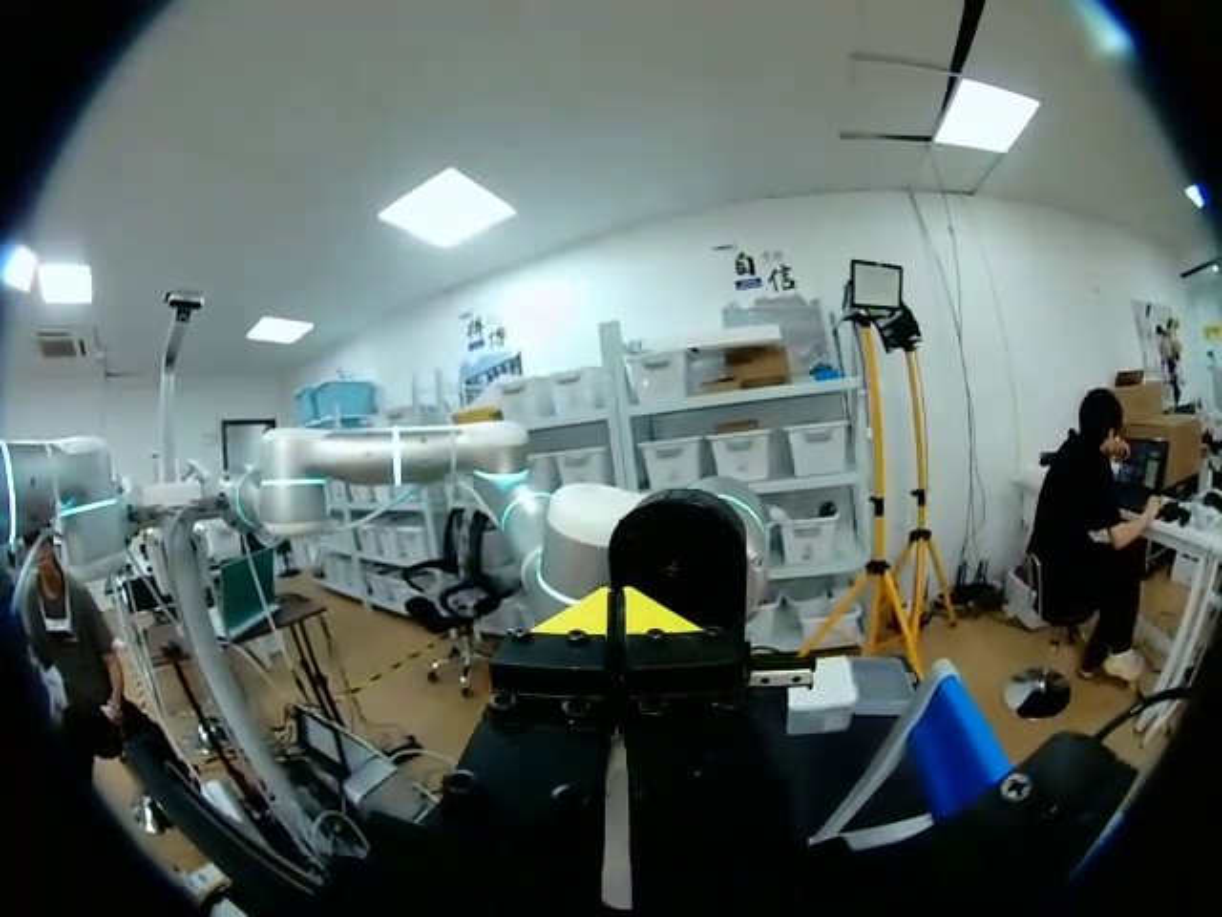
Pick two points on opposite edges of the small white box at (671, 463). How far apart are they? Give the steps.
True size ≈ 25.0 cm
Opposite edges: (646, 466), (699, 460)
Size in the image = √((699 − 646)² + (466 − 460)²) = 53 px
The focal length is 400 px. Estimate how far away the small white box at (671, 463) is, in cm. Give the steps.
Depth = focal length × true size ÷ size in the image = 400 × 25.0 ÷ 53 = 188.7 cm
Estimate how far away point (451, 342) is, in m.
2.966
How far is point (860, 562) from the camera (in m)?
1.584
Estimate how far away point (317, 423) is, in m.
2.907
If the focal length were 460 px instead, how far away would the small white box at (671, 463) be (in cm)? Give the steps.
Depth = focal length × true size ÷ size in the image = 460 × 25.0 ÷ 53 = 217.0 cm
